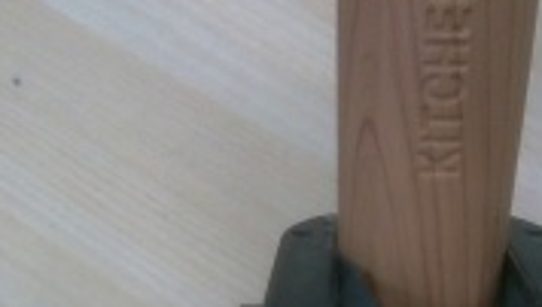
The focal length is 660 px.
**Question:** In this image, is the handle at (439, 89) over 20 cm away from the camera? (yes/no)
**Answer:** no

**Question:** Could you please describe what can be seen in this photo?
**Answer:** A brown wooden piece that looks like a handle, with raised or pressed lettering on it, runs down the right side of the view. Dark gripper fingers show at the bottom on either side of it. Behind them is a pale surface with a light wood grain and a tiny dark spot near the left edge.

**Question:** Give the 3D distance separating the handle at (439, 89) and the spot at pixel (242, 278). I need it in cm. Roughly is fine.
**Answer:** approximately 11 cm

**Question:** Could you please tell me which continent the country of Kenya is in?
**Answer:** Kenya is in Africa.

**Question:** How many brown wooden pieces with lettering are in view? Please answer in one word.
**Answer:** One

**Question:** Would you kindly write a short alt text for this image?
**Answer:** A brown wooden handle-like piece with lettering sits between dark gripper fingers above a pale wood-grain surface.

